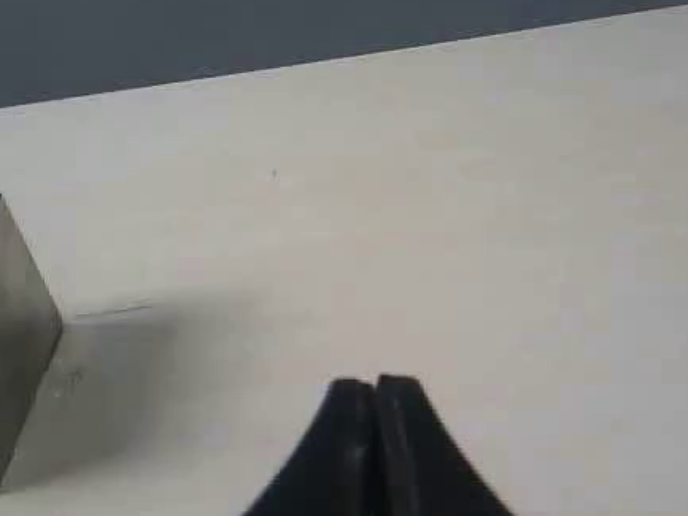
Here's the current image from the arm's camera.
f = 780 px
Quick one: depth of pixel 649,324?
14.3 inches

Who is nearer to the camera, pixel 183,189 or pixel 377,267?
pixel 377,267

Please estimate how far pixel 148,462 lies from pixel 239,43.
25.6 inches

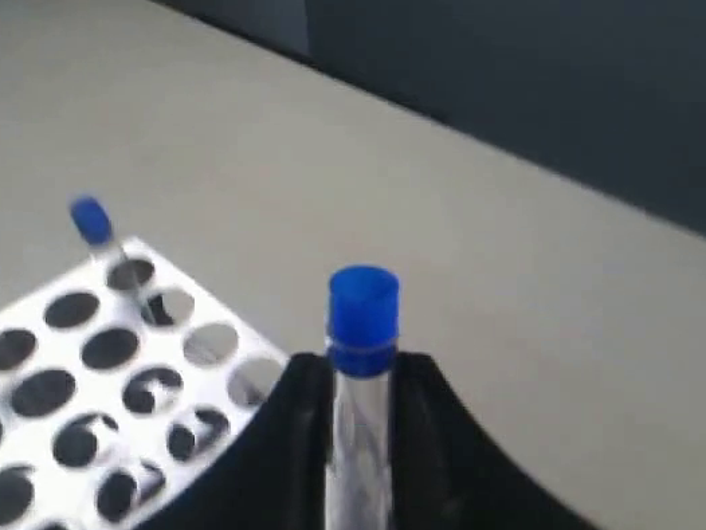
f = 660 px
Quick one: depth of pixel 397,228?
17.2 inches

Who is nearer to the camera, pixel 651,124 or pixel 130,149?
pixel 130,149

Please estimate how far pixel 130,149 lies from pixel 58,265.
5.1 inches

